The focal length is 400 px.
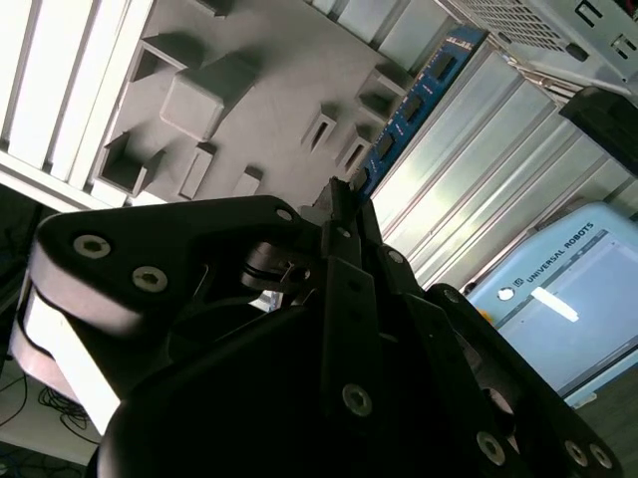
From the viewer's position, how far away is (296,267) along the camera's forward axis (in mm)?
115

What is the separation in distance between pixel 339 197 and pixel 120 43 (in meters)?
0.277

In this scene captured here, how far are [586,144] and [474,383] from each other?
0.362 metres

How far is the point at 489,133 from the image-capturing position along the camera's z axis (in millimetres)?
351

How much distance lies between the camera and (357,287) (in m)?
0.097

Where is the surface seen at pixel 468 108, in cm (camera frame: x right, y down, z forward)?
(13.0, -11.0, 33.9)

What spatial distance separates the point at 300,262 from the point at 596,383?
0.552 m

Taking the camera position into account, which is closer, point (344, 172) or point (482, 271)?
point (344, 172)

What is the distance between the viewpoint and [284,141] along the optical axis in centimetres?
35.2

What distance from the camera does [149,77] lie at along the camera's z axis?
1.066 feet

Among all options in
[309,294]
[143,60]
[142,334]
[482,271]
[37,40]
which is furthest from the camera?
[482,271]

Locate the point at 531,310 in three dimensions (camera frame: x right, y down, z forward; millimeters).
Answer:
(228, 79, 417)

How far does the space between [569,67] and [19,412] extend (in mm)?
2192

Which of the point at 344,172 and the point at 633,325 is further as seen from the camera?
the point at 633,325

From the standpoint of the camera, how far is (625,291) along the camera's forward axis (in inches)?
16.21

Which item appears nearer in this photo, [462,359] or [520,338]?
[462,359]

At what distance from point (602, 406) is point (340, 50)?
238.8cm

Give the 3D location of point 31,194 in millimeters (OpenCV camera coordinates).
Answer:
(-286, -41, 390)

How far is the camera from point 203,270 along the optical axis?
9.8cm

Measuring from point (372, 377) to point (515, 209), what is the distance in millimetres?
372

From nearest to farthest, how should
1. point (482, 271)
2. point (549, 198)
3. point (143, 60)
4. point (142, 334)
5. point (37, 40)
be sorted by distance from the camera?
point (142, 334)
point (143, 60)
point (37, 40)
point (549, 198)
point (482, 271)

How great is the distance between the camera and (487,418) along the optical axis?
76 mm

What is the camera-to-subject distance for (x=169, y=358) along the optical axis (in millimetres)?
75
